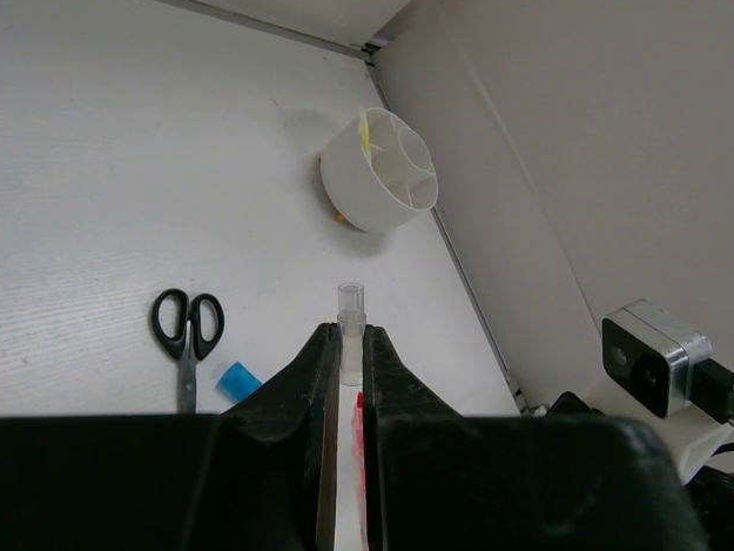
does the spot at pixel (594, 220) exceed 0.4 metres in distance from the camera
yep
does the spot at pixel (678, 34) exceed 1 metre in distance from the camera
nope
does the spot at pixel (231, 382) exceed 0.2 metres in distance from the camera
yep
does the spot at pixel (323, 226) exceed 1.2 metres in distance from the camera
nope
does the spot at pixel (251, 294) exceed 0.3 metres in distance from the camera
yep
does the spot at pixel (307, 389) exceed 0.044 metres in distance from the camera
yep
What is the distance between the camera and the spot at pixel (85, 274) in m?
roughly 0.364 metres
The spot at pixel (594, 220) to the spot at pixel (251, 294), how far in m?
roughly 0.541 metres
